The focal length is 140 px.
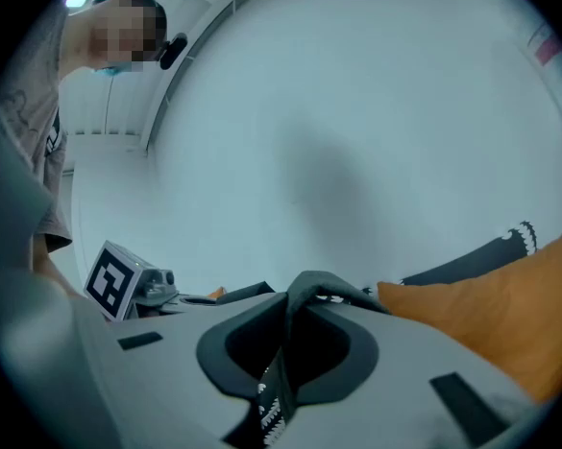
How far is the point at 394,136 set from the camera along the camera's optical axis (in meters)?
0.274

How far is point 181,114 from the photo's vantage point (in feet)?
2.453

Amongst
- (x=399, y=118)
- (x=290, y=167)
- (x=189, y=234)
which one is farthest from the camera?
(x=189, y=234)

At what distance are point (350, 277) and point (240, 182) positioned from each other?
20.95 inches

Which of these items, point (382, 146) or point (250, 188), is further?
point (250, 188)

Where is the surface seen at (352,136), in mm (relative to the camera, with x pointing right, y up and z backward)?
(192, 242, -333)

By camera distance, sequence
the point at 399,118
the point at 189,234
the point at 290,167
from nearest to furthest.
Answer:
1. the point at 399,118
2. the point at 290,167
3. the point at 189,234

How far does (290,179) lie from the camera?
0.456 m

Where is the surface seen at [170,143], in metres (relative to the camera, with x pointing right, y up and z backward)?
(-0.833, 0.597, -0.860)

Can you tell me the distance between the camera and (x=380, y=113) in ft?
0.904

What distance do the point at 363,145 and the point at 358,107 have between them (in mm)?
114

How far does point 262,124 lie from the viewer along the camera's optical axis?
0.467 m

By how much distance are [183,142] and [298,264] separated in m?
0.980

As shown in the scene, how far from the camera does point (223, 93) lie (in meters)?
0.535

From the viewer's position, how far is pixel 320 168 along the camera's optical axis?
1.312ft

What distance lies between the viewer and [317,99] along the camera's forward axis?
0.353m

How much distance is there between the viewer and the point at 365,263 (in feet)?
1.246

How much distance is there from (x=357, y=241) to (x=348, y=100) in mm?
413

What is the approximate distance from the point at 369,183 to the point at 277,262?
0.413 meters

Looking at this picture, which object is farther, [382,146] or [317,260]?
[317,260]

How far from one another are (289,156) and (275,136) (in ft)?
0.318

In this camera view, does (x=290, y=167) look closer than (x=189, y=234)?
Yes

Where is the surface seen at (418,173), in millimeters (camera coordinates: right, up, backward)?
(341, 129, -262)
